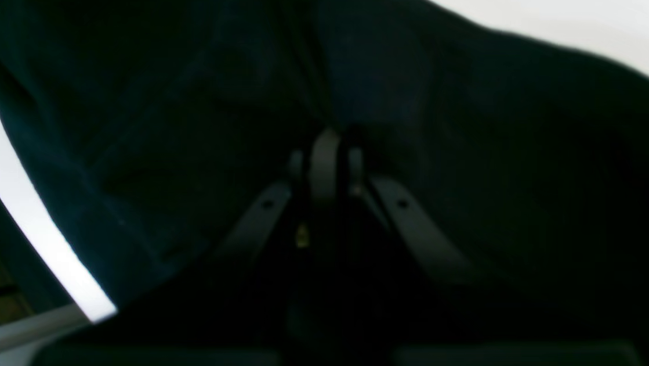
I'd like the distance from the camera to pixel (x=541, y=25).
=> around 10.6 cm
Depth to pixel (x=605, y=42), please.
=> around 10.1 cm
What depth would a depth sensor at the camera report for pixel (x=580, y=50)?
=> around 10.3 cm
